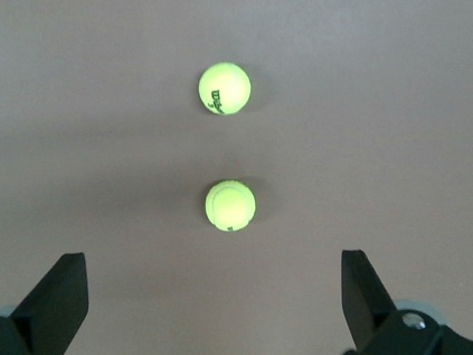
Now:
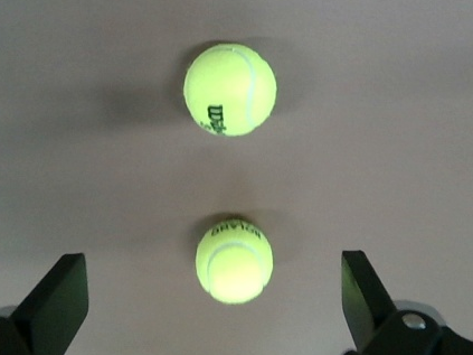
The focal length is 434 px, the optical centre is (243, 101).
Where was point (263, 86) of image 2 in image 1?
[242, 84]
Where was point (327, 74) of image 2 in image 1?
[282, 84]
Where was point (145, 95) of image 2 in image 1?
[177, 99]
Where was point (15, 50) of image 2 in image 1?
[105, 74]
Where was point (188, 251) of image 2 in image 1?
[201, 209]
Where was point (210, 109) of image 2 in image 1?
[213, 92]
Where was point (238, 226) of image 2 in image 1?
[233, 182]
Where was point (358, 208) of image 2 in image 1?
[312, 176]
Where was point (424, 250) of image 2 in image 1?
[362, 209]
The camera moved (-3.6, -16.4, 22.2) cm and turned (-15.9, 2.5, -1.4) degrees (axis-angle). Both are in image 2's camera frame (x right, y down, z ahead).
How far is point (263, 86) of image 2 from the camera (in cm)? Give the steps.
In image 1: (242, 84)
Lens distortion: small
Corrected for the turn = (242, 84) rotated by (15.9, -2.5, 1.4) degrees = (224, -42)
Shift in y = -42 - 86 = -128 px
Pixels from centre = -42 - 101 = -143 px
Depth = (focal length * move down - pixels from centre * move ahead) / shift = (434 * (-16.4) - (-143) * 22.2) / (-128) = (-7117.6 - (-3174.6)) / (-128) = -3943 / (-128) = 30.8 cm
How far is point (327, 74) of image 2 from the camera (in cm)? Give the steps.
In image 1: (282, 84)
Lens distortion: small
Corrected for the turn = (282, 84) rotated by (15.9, -2.5, 1.4) degrees = (266, -40)
Shift in y = -40 - 74 = -114 px
Pixels from centre = -40 - 101 = -141 px
Depth = (focal length * move down - pixels from centre * move ahead) / shift = (434 * (-16.4) - (-141) * 22.2) / (-114) = (-7117.6 - (-3130.2)) / (-114) = -3987.4 / (-114) = 35.0 cm
